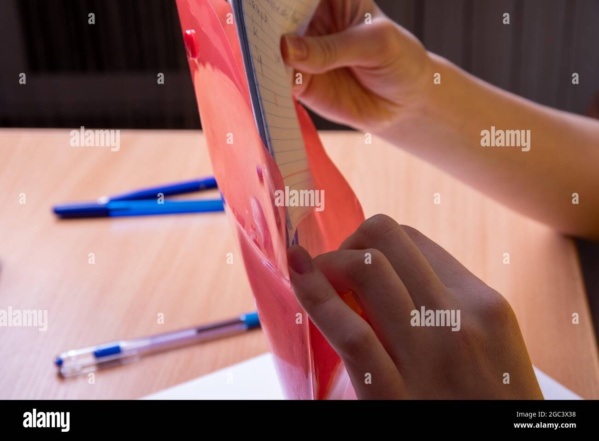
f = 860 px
Prompt: If you stretched a string from the blue ballpoint pen at (148,345) straight to the blue pen cap at (81,210), how long would it be?
Response: 190mm

Prompt: How wide does the blue ballpoint pen at (148,345) measure?
Response: 10mm

Prompt: In the real world, how wide is the blue pen cap at (81,210)?
Response: 10mm

